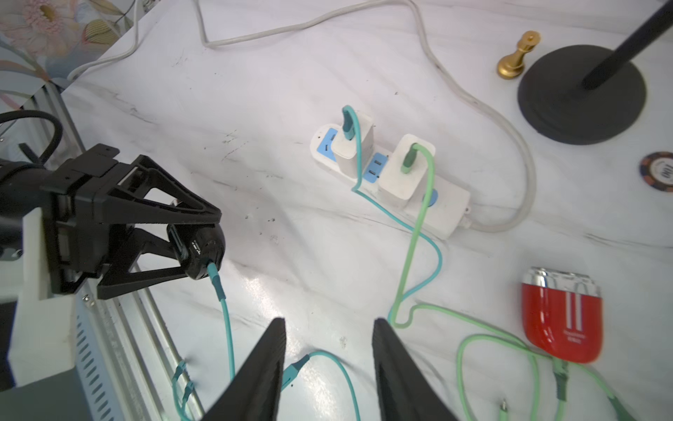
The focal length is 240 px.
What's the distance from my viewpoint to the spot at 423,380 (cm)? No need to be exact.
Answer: about 6cm
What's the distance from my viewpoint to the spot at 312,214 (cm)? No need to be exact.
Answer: about 30cm
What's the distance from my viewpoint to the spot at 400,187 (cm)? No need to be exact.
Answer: about 21cm
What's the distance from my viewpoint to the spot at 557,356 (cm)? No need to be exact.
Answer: about 21cm
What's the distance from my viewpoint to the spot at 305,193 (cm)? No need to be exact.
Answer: about 31cm
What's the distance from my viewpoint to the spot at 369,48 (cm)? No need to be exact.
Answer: about 34cm
